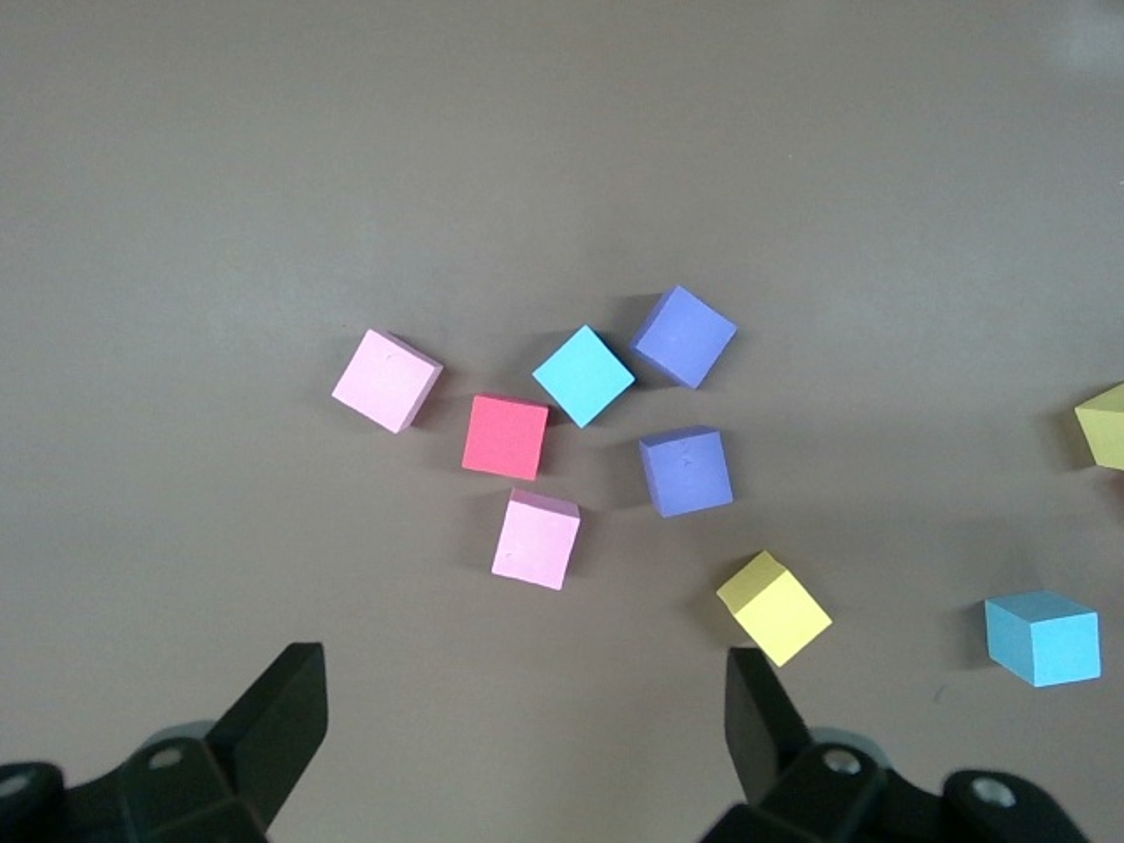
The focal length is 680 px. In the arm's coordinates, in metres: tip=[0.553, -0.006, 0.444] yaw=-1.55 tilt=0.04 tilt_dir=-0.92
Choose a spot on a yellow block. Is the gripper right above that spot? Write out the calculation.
Yellow block: pixel (763, 596)
Where the gripper would land: (539, 475)
Offset right in the image ≈ 0.185 m
Offset up in the image ≈ -0.108 m
Image right, in the arm's axes = (cos(yaw), sin(yaw)) = (cos(-1.55), sin(-1.55)) = (0.021, -1.000)
Image up, in the arm's axes = (-sin(yaw), cos(yaw)) = (1.000, 0.021)
Move = offset right * image right + offset up * image up = 0.185 * (0.021, -1.000) + (-0.108) * (1.000, 0.021) = (-0.104, -0.187) m
Target = tip + move = (0.553, -0.006) + (-0.104, -0.187) = (0.449, -0.193) m
Length of the move = sqrt((-0.104)^2 + (-0.187)^2) = 0.214 m
Lined up (within 0.02 m)? 0.214 >= 0.02, so no
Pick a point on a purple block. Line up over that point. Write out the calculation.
Purple block: pixel (685, 461)
Where the gripper would land: (539, 475)
Offset right in the image ≈ 0.120 m
Offset up in the image ≈ 0.009 m
Image right, in the arm's axes = (cos(yaw), sin(yaw)) = (cos(-1.55), sin(-1.55)) = (0.021, -1.000)
Image up, in the arm's axes = (-sin(yaw), cos(yaw)) = (1.000, 0.021)
Move = offset right * image right + offset up * image up = 0.120 * (0.021, -1.000) + 0.009 * (1.000, 0.021) = (0.012, -0.120) m
Target = tip + move = (0.553, -0.006) + (0.012, -0.120) = (0.565, -0.126) m
Length of the move = sqrt(0.012^2 + (-0.120)^2) = 0.121 m
Lined up before the move (within 0.02 m)? 0.121 >= 0.02, so no
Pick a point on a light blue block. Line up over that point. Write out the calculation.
Light blue block: pixel (583, 376)
Where the gripper would land: (539, 475)
Offset right in the image ≈ 0.038 m
Offset up in the image ≈ 0.080 m
Image right, in the arm's axes = (cos(yaw), sin(yaw)) = (cos(-1.55), sin(-1.55)) = (0.021, -1.000)
Image up, in the arm's axes = (-sin(yaw), cos(yaw)) = (1.000, 0.021)
Move = offset right * image right + offset up * image up = 0.038 * (0.021, -1.000) + 0.080 * (1.000, 0.021) = (0.081, -0.036) m
Target = tip + move = (0.553, -0.006) + (0.081, -0.036) = (0.634, -0.042) m
Length of the move = sqrt(0.081^2 + (-0.036)^2) = 0.089 m
Lined up before the move (within 0.02 m)? 0.089 >= 0.02, so no
